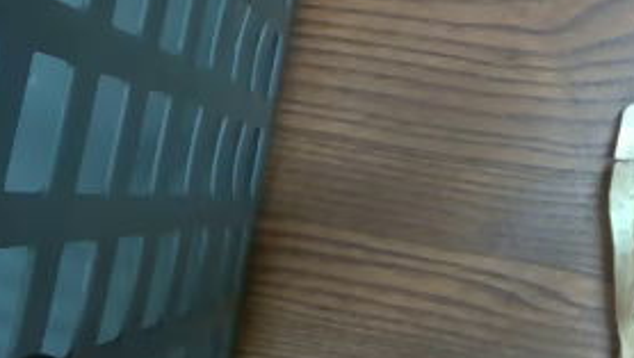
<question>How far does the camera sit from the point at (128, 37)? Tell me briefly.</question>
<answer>The point at (128, 37) lies at roughly 6.7 inches from the camera.</answer>
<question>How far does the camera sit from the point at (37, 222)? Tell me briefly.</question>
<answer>The distance between the lens and the point at (37, 222) is 5.9 inches.</answer>
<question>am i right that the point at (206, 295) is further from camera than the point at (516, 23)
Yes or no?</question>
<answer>no</answer>
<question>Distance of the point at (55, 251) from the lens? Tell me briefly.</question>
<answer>The range from the camera to the point at (55, 251) is 6.3 inches.</answer>
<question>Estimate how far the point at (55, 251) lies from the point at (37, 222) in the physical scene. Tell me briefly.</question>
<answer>The Euclidean distance from the point at (37, 222) to the point at (55, 251) measures 0.4 inches.</answer>
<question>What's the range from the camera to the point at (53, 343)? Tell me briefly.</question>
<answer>The distance between the lens and the point at (53, 343) is 6.5 inches.</answer>
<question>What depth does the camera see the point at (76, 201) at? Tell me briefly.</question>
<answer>Along the camera's viewing axis, the point at (76, 201) is 6.4 inches out.</answer>
